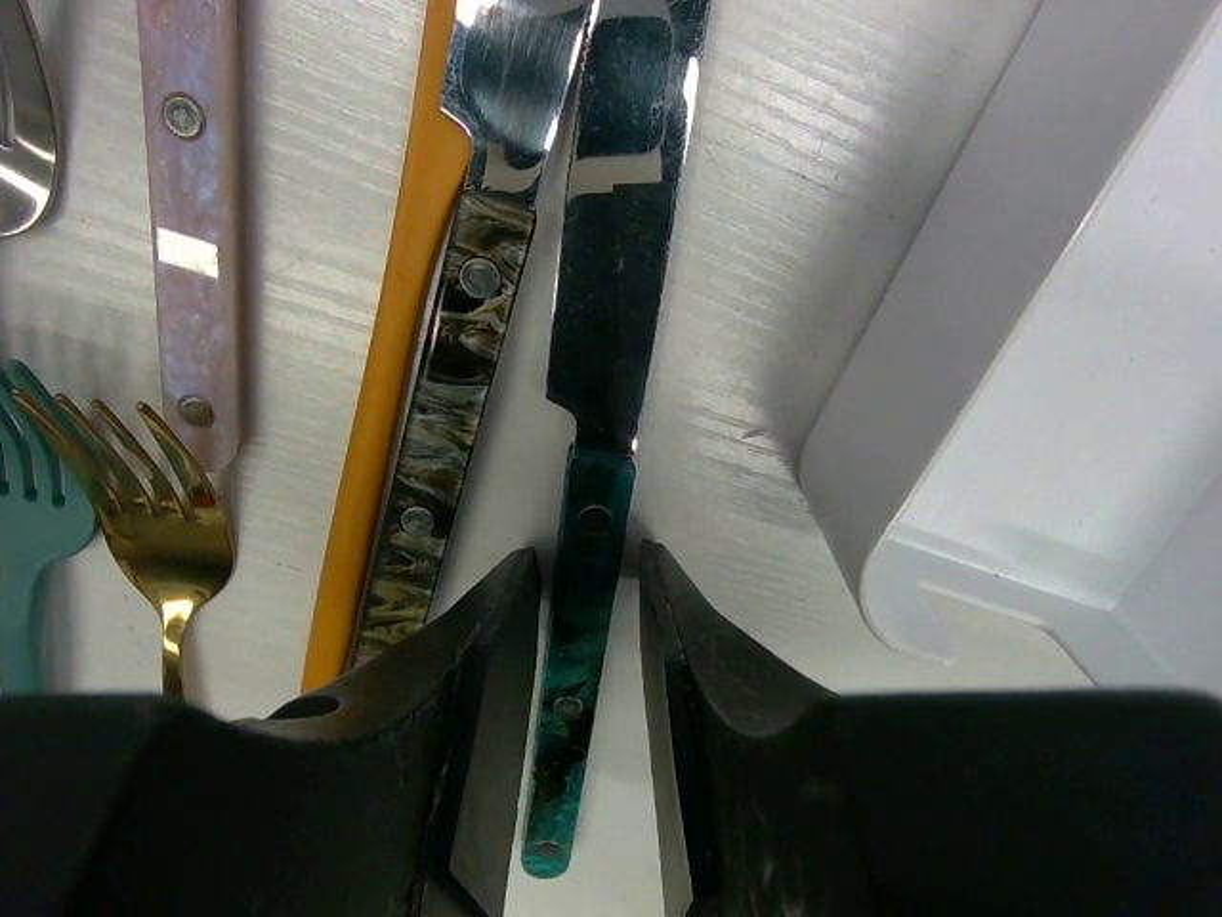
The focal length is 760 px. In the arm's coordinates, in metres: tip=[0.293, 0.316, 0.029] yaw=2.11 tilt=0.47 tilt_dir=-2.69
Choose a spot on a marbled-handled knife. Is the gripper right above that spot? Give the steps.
Marbled-handled knife: at (449, 383)
Spot straight below the gripper: (588, 561)
Gap right in the image ≈ -0.022 m
Gap up in the image ≈ 0.040 m
Image right, in the arm's axes = (cos(yaw), sin(yaw)) = (cos(2.11), sin(2.11)) = (-0.513, 0.858)
Image up, in the arm's axes = (-sin(yaw), cos(yaw)) = (-0.858, -0.513)
Move = gap right * image right + gap up * image up = -0.022 * (-0.513, 0.858) + 0.040 * (-0.858, -0.513) = (-0.023, -0.039) m
New position = tip + move = (0.293, 0.316) + (-0.023, -0.039) = (0.270, 0.277) m
Length of the move = sqrt((-0.023)^2 + (-0.039)^2) = 0.045 m
Lined up (within 0.02 m)? 0.045 >= 0.02, so no
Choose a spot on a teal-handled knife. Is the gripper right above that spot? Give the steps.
Teal-handled knife: at (608, 287)
Spot straight below the gripper: (588, 561)
Gap right in the image ≈ 0.005 m
Gap up in the image ≈ 0.055 m
Image right, in the arm's axes = (cos(yaw), sin(yaw)) = (cos(2.11), sin(2.11)) = (-0.513, 0.858)
Image up, in the arm's axes = (-sin(yaw), cos(yaw)) = (-0.858, -0.513)
Move = gap right * image right + gap up * image up = 0.005 * (-0.513, 0.858) + 0.055 * (-0.858, -0.513) = (-0.050, -0.024) m
New position = tip + move = (0.293, 0.316) + (-0.050, -0.024) = (0.243, 0.292) m
Length of the move = sqrt((-0.050)^2 + (-0.024)^2) = 0.055 m
Lined up (within 0.02 m)? 0.055 >= 0.02, so no
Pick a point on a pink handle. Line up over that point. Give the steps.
Pink handle: at (188, 211)
Spot straight below the gripper: (588, 561)
Gap right in the image ≈ -0.057 m
Gap up in the image ≈ 0.068 m
Image right, in the arm's axes = (cos(yaw), sin(yaw)) = (cos(2.11), sin(2.11)) = (-0.513, 0.858)
Image up, in the arm's axes = (-sin(yaw), cos(yaw)) = (-0.858, -0.513)
Move = gap right * image right + gap up * image up = -0.057 * (-0.513, 0.858) + 0.068 * (-0.858, -0.513) = (-0.029, -0.084) m
New position = tip + move = (0.293, 0.316) + (-0.029, -0.084) = (0.264, 0.232) m
Length of the move = sqrt((-0.029)^2 + (-0.084)^2) = 0.089 m
Lined up to begin with (within 0.02 m)? 0.089 >= 0.02, so no
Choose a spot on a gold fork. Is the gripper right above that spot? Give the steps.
Gold fork: at (163, 535)
Spot straight below the gripper: (588, 561)
Gap right in the image ≈ -0.079 m
Gap up in the image ≈ 0.011 m
Image right, in the arm's axes = (cos(yaw), sin(yaw)) = (cos(2.11), sin(2.11)) = (-0.513, 0.858)
Image up, in the arm's axes = (-sin(yaw), cos(yaw)) = (-0.858, -0.513)
Move = gap right * image right + gap up * image up = -0.079 * (-0.513, 0.858) + 0.011 * (-0.858, -0.513) = (0.031, -0.073) m
New position = tip + move = (0.293, 0.316) + (0.031, -0.073) = (0.324, 0.243) m
Length of the move = sqrt(0.031^2 + (-0.073)^2) = 0.079 m
Lined up (within 0.02 m)? 0.079 >= 0.02, so no
